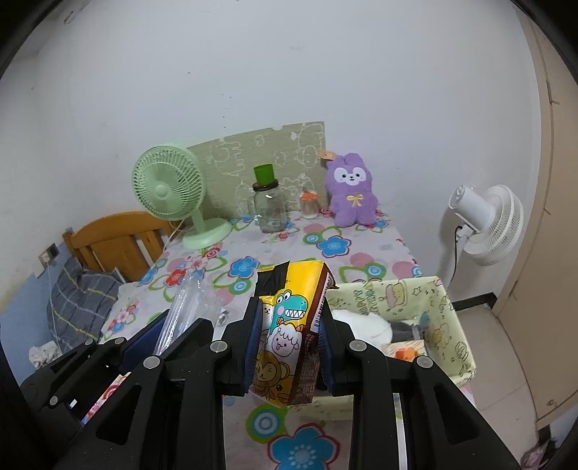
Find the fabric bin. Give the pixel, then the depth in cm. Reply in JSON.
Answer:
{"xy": [444, 311], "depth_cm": 21.4}

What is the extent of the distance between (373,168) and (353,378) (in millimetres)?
692

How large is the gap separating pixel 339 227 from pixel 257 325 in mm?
530

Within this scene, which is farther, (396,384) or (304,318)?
(304,318)

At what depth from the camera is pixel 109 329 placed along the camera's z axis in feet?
1.243

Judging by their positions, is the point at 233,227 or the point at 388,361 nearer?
the point at 388,361

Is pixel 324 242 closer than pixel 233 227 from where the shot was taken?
Yes

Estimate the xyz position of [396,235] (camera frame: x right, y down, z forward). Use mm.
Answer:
(278, -30, 516)

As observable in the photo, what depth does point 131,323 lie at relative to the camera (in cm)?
39.4

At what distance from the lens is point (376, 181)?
66.0 cm

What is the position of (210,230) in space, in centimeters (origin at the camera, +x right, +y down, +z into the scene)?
(-23.9, -5.4, 66.6)

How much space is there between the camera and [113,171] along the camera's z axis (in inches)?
26.54

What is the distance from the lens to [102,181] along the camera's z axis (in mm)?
695

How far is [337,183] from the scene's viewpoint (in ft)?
1.907

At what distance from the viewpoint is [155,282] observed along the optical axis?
514 mm

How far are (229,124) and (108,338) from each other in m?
0.675

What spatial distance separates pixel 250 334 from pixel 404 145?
0.724 meters

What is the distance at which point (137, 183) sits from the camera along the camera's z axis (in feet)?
1.550
